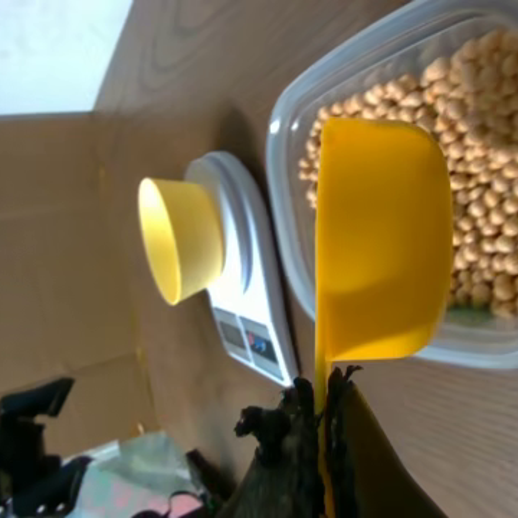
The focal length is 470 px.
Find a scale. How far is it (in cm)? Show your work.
Location: (246, 294)
Edge pixels: (218, 152), (261, 372)
Size in pixels = √((261 − 218)² + (372 − 152)²) = 224 px
True size ≈ 21.8 cm
Depth = focal length × true size / size in pixels = 470 × 21.8 / 224 = 45.7 cm
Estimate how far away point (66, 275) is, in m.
1.103
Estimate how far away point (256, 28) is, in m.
0.366
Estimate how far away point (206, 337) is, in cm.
66.9
